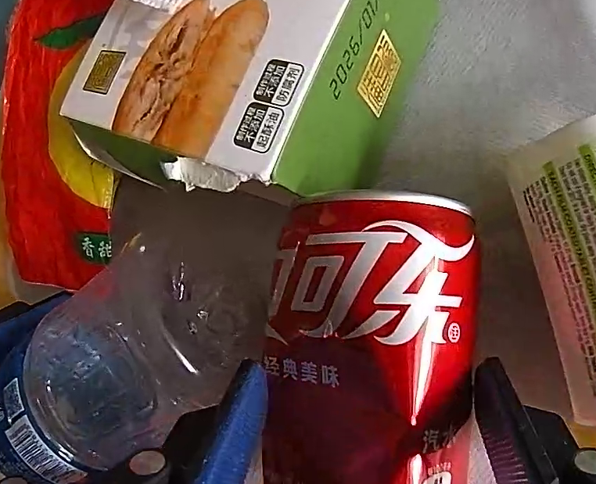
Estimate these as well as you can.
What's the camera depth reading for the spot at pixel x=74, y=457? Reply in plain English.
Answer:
That's 134 millimetres.
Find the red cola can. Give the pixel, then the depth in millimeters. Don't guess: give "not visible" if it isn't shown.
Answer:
x=378, y=374, 101 millimetres
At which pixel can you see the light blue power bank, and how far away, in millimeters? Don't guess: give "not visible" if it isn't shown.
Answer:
not visible
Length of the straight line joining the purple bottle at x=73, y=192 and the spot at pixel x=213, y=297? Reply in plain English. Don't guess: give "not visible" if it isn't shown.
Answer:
not visible
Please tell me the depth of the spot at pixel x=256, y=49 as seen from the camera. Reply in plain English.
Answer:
Its depth is about 118 millimetres.
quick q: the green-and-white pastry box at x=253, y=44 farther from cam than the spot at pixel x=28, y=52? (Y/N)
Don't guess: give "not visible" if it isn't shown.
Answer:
N
